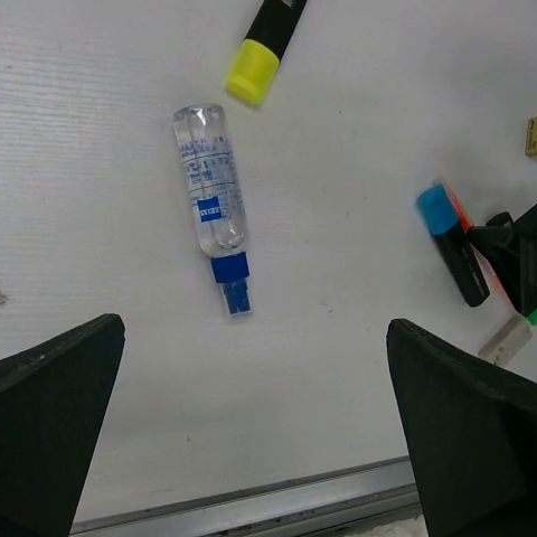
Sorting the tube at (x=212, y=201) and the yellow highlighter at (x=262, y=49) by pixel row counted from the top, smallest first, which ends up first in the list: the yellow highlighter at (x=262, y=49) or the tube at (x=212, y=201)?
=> the yellow highlighter
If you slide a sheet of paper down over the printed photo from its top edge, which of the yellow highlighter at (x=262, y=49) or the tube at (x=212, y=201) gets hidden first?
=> the yellow highlighter
